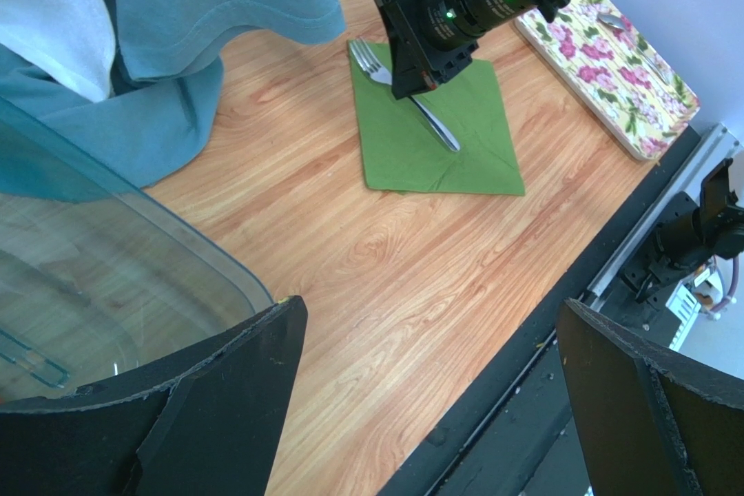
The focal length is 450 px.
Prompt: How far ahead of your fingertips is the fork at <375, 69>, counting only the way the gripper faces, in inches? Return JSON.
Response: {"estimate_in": 16.5}

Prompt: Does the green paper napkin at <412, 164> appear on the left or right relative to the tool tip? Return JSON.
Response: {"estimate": "left"}

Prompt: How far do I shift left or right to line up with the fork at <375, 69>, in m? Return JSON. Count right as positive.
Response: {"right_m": -0.070}

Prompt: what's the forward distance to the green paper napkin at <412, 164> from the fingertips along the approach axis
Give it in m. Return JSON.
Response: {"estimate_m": 0.312}

